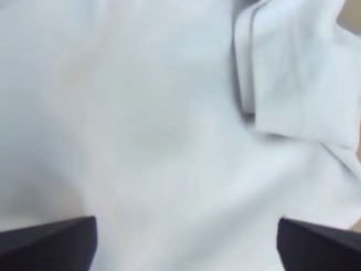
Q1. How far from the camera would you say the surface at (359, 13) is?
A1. about 36.3 centimeters

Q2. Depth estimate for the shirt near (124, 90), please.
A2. about 17.2 centimeters

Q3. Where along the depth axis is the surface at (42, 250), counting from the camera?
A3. about 7.7 centimeters

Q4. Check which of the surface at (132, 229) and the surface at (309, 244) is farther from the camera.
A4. the surface at (132, 229)

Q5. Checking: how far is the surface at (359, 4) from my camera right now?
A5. about 36.8 centimeters

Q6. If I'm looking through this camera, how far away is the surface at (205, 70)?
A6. about 19.6 centimeters

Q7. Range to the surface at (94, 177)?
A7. about 15.7 centimeters

